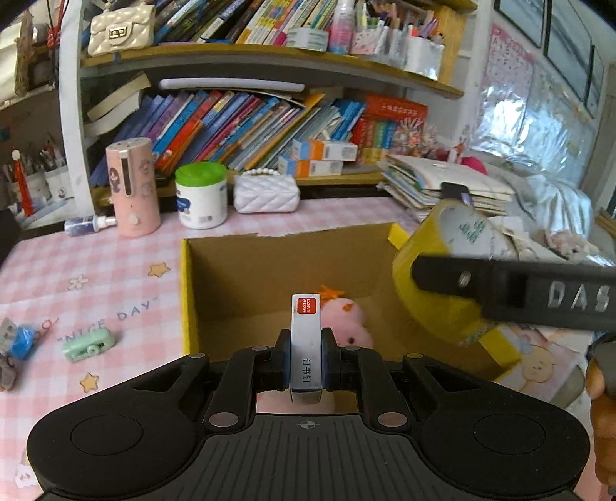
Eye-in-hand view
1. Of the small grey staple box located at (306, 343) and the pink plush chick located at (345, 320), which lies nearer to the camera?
the small grey staple box
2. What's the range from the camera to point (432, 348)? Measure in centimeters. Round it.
28 cm
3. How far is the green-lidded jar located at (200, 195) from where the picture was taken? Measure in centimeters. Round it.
44 cm
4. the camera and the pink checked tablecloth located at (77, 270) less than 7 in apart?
no
